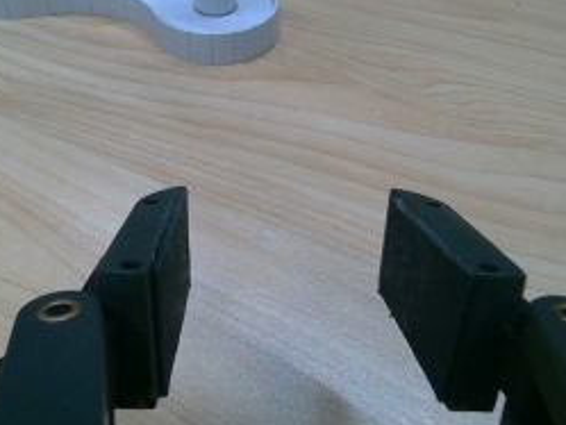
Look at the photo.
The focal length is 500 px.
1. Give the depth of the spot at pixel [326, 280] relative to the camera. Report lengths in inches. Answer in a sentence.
Seen from the camera, the spot at pixel [326, 280] lies at a depth of 5.8 inches.
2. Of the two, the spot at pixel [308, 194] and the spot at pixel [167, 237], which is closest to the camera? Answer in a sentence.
Between the spot at pixel [167, 237] and the spot at pixel [308, 194], the nearer to the camera turns out to be the spot at pixel [167, 237].
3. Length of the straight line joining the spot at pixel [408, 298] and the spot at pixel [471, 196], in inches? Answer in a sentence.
The actual distance between the spot at pixel [408, 298] and the spot at pixel [471, 196] is close to 3.6 inches.
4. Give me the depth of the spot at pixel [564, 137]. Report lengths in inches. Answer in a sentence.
Judging by eye, the spot at pixel [564, 137] is 7.8 inches from the camera.
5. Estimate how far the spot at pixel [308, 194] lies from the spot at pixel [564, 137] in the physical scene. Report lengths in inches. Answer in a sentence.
The distance from the spot at pixel [564, 137] to the spot at pixel [308, 194] is 4.2 inches.
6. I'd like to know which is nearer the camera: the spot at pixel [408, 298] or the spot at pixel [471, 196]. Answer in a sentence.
Of the spot at pixel [408, 298] and the spot at pixel [471, 196], the shallower in depth is the spot at pixel [408, 298].
